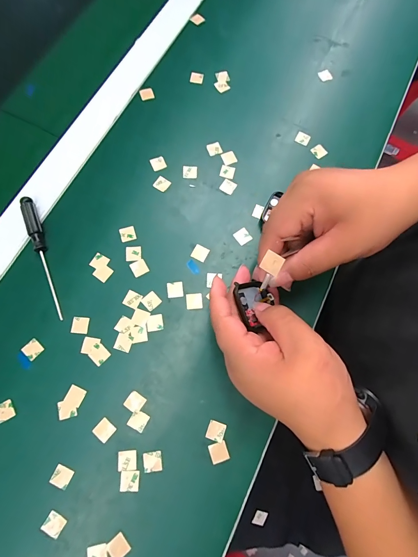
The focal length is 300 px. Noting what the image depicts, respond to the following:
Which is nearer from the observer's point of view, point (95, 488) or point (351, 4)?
point (95, 488)

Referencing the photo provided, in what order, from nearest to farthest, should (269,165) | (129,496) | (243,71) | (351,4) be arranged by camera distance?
(129,496) < (269,165) < (243,71) < (351,4)

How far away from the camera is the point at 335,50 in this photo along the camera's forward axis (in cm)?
39.7

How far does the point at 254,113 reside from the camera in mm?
363

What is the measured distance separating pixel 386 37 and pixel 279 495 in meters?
0.604

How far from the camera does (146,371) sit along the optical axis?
278 millimetres

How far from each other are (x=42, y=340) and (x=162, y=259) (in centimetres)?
13.7

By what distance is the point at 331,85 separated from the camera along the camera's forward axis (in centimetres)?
38.1

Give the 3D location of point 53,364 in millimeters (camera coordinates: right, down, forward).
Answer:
(-145, 80, 278)

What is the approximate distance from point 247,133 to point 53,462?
0.388m

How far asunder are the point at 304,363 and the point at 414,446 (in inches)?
3.62

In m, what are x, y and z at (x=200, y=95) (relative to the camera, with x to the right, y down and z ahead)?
(-0.010, -0.228, 0.373)

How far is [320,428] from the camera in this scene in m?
0.209

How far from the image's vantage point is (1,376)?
272 millimetres

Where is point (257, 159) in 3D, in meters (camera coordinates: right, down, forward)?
(0.056, -0.138, 0.348)

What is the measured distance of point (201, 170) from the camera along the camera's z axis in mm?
340

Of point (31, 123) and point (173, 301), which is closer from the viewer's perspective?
point (173, 301)

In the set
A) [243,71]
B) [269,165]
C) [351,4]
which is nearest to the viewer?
[269,165]

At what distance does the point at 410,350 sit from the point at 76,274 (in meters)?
0.304

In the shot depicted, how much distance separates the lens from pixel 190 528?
249 mm

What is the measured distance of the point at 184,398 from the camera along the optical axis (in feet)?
0.895

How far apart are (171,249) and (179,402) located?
0.150m
